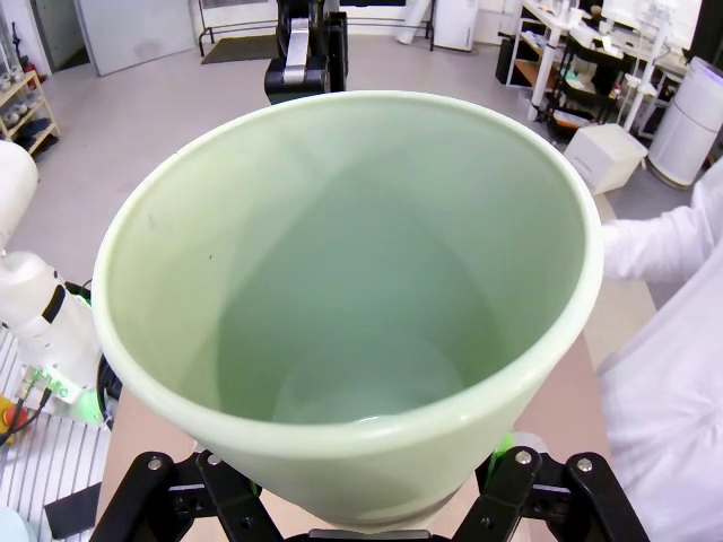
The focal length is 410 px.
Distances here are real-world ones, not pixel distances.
what is distance between the point at (342, 171) and the point at (192, 314)
Use a full sentence.

A string stretched from the point at (342, 171) to the point at (192, 314) would measure 61 mm.

The point at (463, 90) and the point at (51, 63): which is further from the camera? Use a full sentence.

Looking at the point at (463, 90) and the point at (51, 63), the one further back is the point at (51, 63).

Can you tell how far the point at (342, 171) is from the camera? Use a full sentence.

In this image, the depth of the point at (342, 171) is roughly 122 mm.

